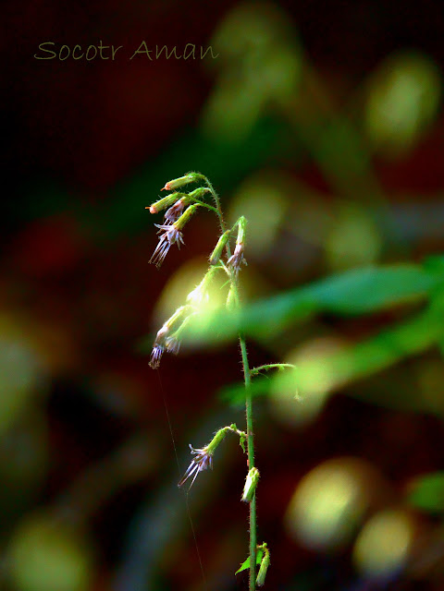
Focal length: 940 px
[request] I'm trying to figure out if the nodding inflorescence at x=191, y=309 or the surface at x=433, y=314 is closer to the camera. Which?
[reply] The surface at x=433, y=314
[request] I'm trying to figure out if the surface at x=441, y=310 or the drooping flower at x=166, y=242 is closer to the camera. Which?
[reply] The surface at x=441, y=310
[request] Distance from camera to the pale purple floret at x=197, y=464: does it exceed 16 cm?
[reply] Yep
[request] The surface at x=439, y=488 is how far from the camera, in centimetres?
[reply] 33 cm
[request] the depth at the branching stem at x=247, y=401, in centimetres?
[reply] 29 cm
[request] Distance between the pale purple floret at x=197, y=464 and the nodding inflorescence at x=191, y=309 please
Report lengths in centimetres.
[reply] 5 cm
